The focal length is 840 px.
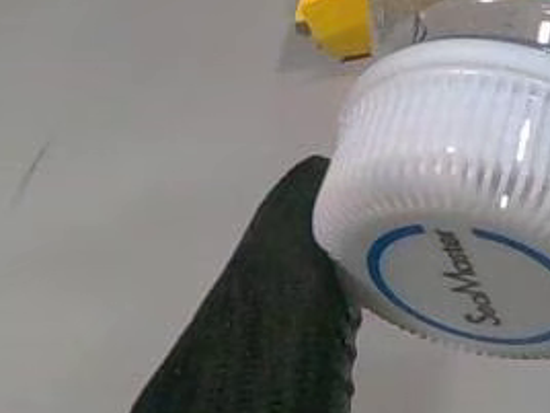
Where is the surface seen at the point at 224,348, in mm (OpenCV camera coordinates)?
(-4, 11, 70)

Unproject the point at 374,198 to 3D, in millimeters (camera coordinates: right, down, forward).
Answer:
(8, -1, 68)

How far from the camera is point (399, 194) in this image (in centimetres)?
6.7

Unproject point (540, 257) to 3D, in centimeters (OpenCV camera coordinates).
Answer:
(2.2, 0.4, 6.6)

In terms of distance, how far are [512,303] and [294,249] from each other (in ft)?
0.07

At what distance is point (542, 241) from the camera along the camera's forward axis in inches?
2.52

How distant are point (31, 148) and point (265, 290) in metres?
0.27

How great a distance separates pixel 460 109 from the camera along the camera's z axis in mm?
66

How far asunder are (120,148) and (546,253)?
25.4 centimetres

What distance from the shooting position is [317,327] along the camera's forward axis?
71 millimetres

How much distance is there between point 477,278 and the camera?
71mm

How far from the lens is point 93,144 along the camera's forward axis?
12.38 inches

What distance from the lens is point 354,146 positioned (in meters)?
0.07

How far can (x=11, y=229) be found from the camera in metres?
0.29

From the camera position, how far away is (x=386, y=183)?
0.07 meters
